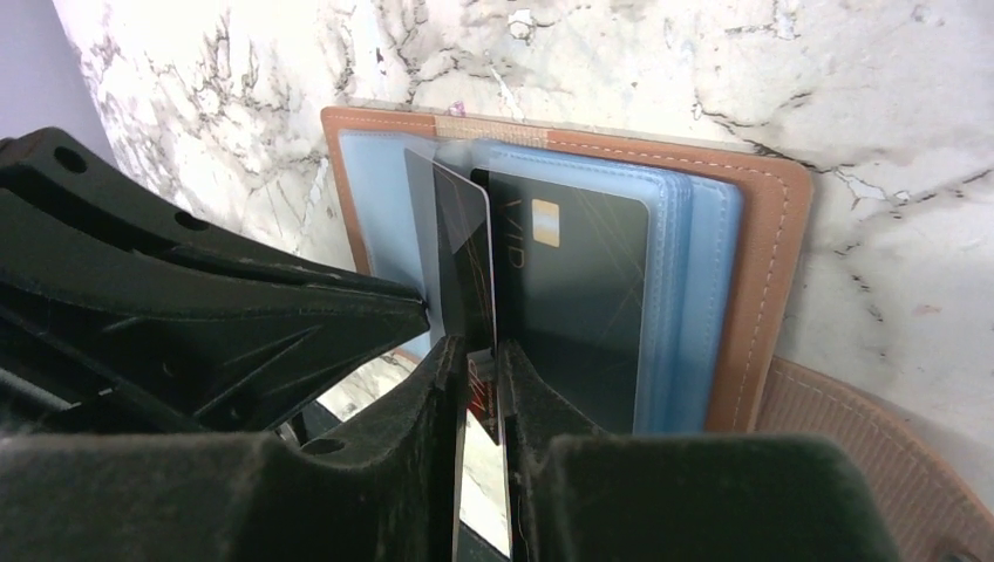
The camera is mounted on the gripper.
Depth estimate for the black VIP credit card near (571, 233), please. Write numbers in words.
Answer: Twelve centimetres.
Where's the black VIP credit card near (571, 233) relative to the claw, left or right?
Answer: Right.
